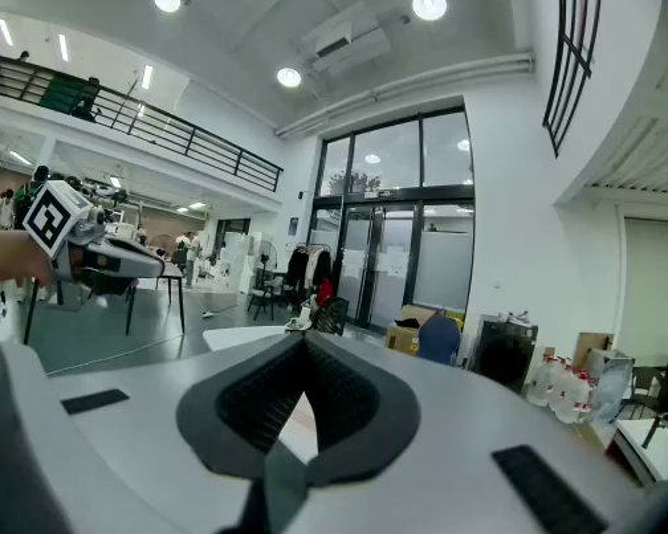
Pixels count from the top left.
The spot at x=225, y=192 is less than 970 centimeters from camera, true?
yes

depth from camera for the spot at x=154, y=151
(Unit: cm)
Approximately 255.6 centimeters.

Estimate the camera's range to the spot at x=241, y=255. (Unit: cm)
The spot at x=241, y=255 sits about 551.1 centimeters away.

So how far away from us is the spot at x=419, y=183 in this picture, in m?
3.443 meters, roughly.

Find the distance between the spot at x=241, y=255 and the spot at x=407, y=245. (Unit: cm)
Roughly 447.7 centimeters in a straight line.

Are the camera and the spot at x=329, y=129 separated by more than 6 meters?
no

